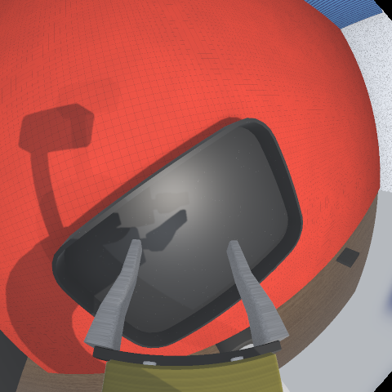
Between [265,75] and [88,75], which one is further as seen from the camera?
[265,75]

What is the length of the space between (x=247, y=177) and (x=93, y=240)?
0.19 meters

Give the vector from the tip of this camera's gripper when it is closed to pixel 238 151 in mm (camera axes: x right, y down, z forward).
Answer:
(57, -87, 77)

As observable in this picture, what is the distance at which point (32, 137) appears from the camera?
0.376 feet

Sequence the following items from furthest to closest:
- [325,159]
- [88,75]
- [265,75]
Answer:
[325,159] > [265,75] > [88,75]

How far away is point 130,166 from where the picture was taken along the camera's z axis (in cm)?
15.9

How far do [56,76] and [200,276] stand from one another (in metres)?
0.29

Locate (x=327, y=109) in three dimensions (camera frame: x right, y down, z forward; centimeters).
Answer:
(28.7, -18.0, 27.0)

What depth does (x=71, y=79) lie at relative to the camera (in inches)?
4.73

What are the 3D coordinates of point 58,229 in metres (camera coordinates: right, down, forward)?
(-0.141, 0.036, 0.139)

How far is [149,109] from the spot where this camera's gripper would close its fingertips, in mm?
135

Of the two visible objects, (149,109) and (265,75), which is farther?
(265,75)

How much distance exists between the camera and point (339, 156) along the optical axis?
301 millimetres

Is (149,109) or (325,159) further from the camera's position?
(325,159)

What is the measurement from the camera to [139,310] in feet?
0.59

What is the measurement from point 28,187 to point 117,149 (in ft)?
0.35

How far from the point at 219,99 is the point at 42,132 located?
19.7 centimetres

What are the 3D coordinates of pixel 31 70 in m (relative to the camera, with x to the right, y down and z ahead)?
(-0.179, -0.147, 0.096)

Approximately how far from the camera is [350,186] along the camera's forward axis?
34.4 cm

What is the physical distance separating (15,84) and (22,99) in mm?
30

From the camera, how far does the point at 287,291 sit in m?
0.29

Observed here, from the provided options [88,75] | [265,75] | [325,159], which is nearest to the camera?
[88,75]

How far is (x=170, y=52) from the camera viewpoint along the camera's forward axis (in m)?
0.15

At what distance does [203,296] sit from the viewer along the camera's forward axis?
0.690 feet

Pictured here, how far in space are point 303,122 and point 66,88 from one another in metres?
0.34

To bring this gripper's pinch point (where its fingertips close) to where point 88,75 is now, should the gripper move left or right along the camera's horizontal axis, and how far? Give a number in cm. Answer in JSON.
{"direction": "left", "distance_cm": 10.0}
